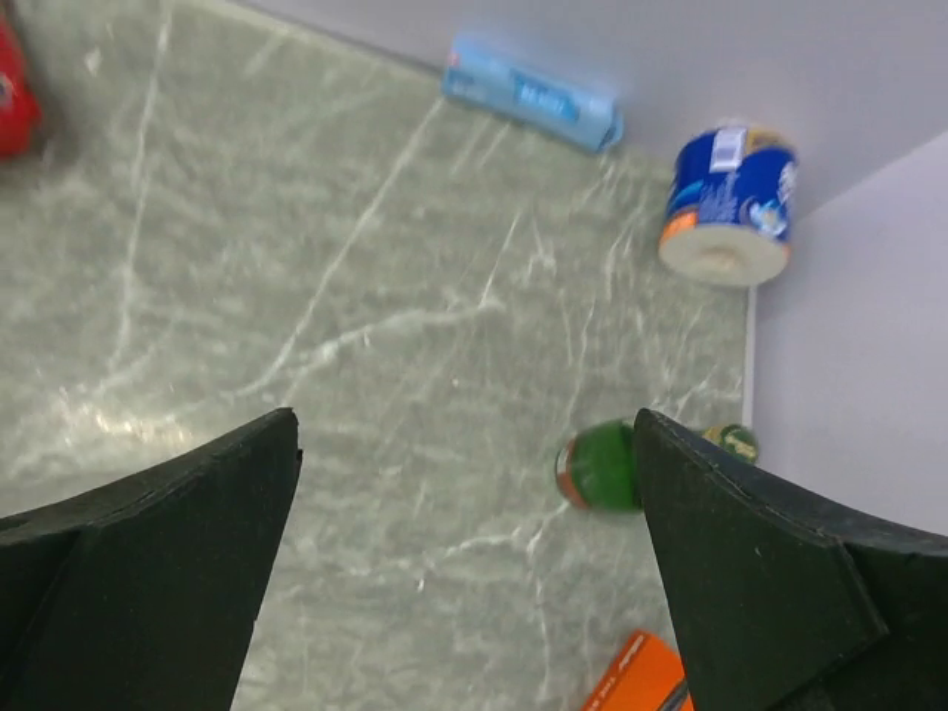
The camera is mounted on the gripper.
Should the camera pan left to bring the orange box at (643, 680) to the centre of the shot?
A) no B) yes
Answer: A)
A hand reaching in from which edge of the photo is more likely to knock the orange box at (643, 680), left or right?
A) right B) left
Answer: A)
